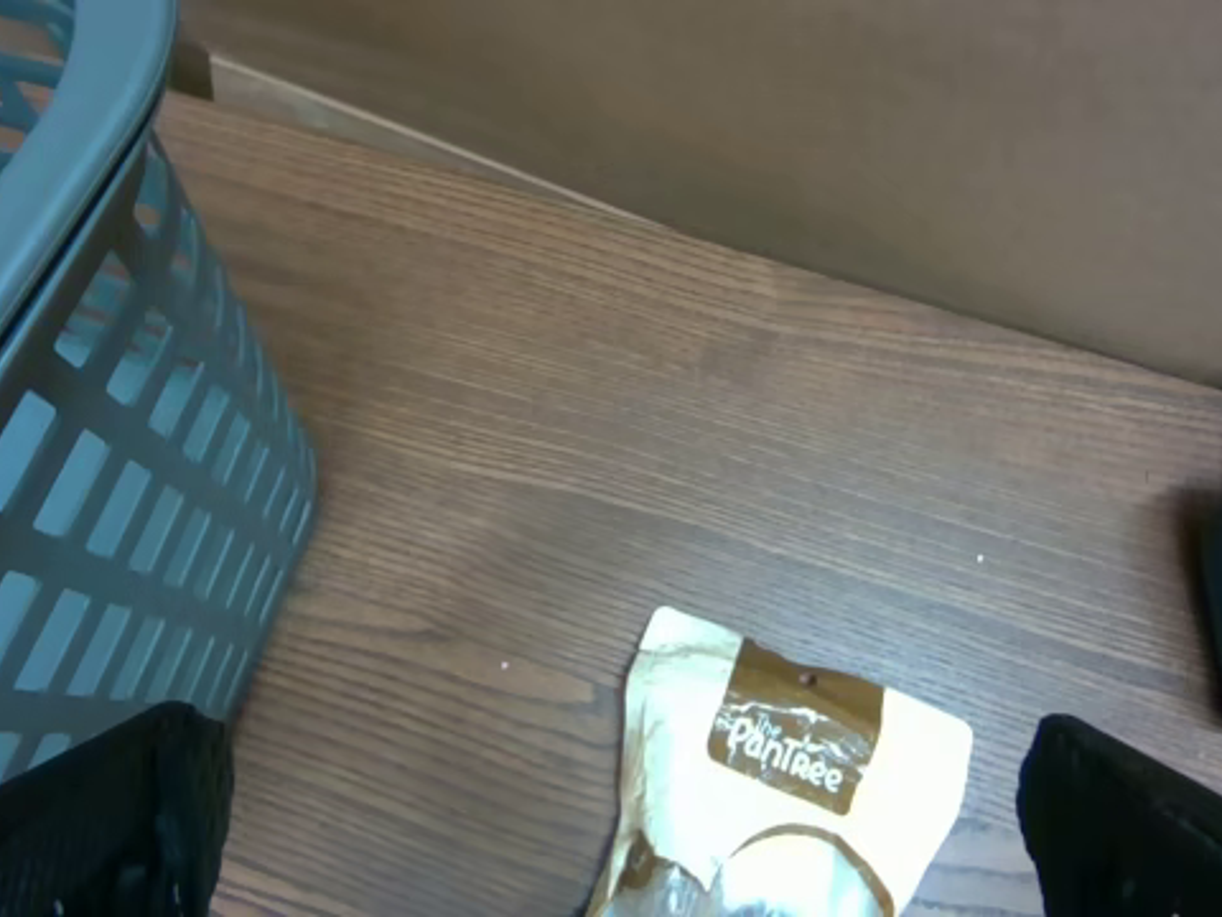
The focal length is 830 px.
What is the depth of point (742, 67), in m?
0.38
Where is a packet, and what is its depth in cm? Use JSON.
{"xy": [793, 773], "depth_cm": 35.9}
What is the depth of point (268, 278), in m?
0.46
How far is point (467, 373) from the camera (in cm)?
44.6
